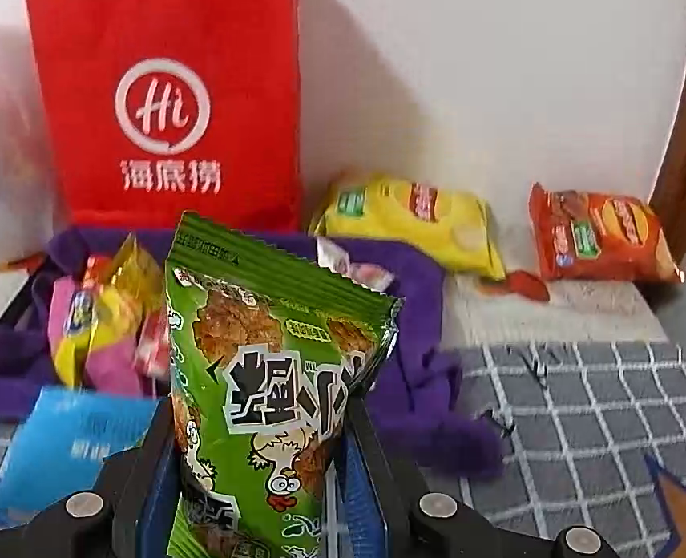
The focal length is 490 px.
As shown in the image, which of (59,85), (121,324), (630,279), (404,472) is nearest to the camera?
(404,472)

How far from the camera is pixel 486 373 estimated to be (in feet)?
1.187

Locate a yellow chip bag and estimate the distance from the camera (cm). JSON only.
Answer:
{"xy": [413, 222], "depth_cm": 46.8}

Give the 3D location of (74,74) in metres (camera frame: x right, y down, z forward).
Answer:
(-0.220, -0.176, 0.348)

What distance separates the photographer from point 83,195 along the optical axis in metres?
0.422

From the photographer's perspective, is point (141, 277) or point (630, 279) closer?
point (141, 277)

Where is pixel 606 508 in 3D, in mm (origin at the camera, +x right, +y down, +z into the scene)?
(182, 149, 272)

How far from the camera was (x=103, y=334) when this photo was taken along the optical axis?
0.289 m

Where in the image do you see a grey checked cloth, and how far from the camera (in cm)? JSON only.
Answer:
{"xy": [573, 422], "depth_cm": 33.1}

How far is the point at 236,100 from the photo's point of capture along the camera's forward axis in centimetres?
37.0

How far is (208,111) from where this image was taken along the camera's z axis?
0.376 m

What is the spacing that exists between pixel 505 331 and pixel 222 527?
1.185ft

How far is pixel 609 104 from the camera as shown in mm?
484

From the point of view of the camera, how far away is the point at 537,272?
495 mm

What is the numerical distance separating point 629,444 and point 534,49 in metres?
0.380

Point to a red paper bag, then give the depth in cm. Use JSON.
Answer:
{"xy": [172, 110], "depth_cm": 37.5}

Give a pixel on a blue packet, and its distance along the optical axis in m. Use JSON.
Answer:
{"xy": [68, 446], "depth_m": 0.216}

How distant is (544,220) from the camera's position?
50.7cm

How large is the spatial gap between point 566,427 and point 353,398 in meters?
0.285

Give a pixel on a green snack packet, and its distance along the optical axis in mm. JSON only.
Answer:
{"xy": [260, 406], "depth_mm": 88}

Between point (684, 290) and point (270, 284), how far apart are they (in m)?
0.639

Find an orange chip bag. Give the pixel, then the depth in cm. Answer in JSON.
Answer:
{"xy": [601, 234], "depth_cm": 49.3}

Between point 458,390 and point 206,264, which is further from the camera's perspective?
point 458,390
